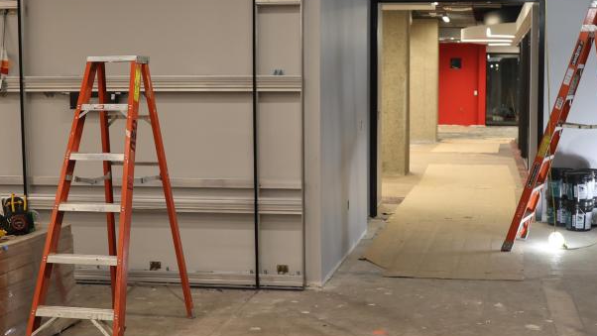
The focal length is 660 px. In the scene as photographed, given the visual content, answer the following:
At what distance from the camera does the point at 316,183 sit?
4854 mm

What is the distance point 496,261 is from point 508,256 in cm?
21

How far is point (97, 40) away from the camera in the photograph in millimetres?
5189

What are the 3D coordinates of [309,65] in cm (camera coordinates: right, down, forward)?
(9, -73, 477)

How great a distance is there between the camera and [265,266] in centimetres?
505

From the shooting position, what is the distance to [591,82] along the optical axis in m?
6.72

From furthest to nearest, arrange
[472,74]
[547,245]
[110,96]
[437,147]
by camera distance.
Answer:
[472,74] → [437,147] → [547,245] → [110,96]

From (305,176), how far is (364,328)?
1228mm

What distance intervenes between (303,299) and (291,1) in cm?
209

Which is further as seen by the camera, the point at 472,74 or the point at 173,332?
the point at 472,74

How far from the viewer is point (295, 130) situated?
486cm

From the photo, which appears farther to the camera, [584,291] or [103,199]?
[103,199]

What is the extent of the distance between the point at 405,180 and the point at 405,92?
1417 mm

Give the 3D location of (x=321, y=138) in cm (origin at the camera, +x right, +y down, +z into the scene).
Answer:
(18, -22, 485)

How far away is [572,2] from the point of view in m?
6.71

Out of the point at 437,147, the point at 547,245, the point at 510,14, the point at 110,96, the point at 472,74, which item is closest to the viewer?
the point at 110,96

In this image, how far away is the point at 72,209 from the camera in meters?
3.95

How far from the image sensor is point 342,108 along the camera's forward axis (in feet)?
18.0

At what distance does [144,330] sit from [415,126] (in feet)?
42.3

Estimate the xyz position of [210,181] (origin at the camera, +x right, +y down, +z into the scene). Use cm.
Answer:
(-61, 9, 506)

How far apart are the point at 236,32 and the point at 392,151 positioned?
597cm

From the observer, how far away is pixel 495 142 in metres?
15.9

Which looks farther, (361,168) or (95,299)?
(361,168)
